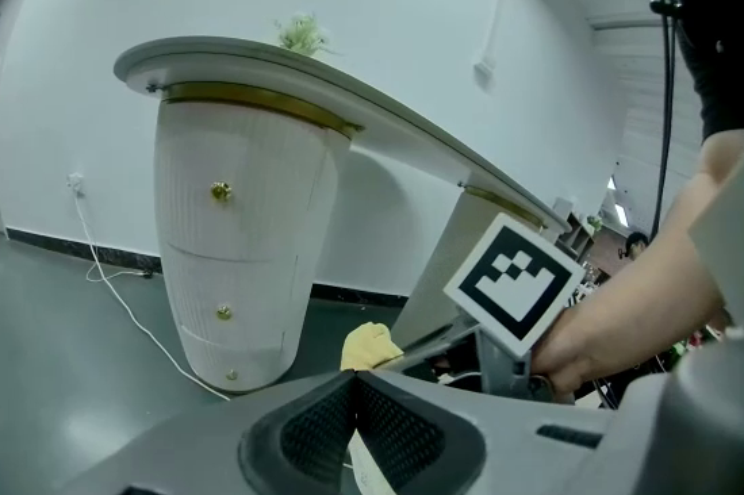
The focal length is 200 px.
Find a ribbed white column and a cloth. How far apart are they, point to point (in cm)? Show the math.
Ribbed white column: at (246, 253), depth ≈ 30.6 cm
Cloth: at (367, 349), depth ≈ 21.4 cm
Difference across the image ≈ 21.8 cm
Depth difference = 30.6 - 21.4 = 9.2 cm
Distance = √(difference across the image² + depth difference²) = √(21.8² + 9.2²) = 23.7 cm
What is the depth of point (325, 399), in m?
0.07
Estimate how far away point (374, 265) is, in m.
1.02
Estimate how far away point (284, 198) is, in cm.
29.1
